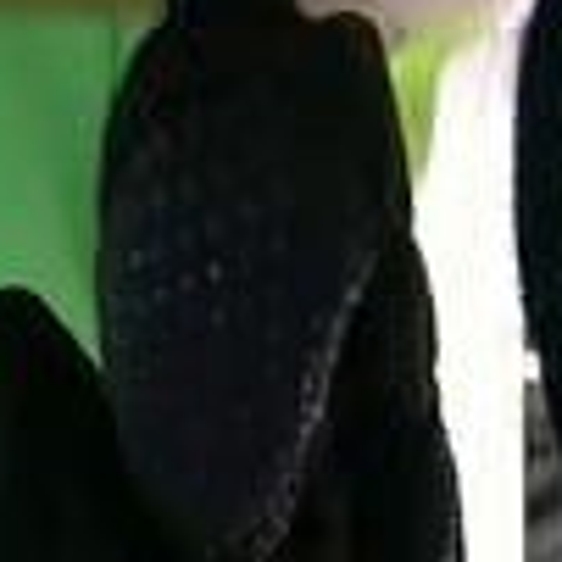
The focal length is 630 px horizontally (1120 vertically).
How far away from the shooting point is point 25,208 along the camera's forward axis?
1.061 metres

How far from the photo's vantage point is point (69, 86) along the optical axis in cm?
110.0

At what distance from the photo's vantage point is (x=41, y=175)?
1.076 metres

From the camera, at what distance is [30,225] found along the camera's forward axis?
3.499 feet

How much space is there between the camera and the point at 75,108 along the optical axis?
1.107m

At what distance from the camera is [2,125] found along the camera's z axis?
1.038 meters
